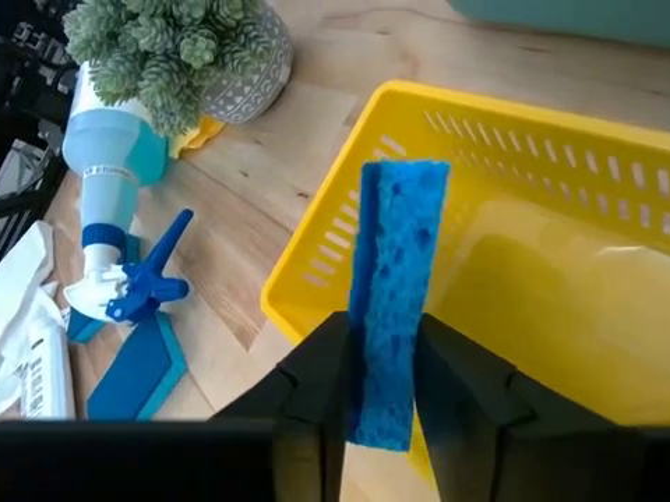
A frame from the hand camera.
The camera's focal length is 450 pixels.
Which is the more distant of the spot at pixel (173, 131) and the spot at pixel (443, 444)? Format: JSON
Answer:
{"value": "spot at pixel (173, 131)"}
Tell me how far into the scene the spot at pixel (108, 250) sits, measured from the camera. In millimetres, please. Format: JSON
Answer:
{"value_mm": 372}
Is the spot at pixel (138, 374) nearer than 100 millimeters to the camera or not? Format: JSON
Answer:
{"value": false}
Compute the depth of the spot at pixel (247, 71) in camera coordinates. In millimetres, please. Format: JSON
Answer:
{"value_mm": 282}
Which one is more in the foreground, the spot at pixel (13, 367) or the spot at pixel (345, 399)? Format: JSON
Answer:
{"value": "spot at pixel (345, 399)"}
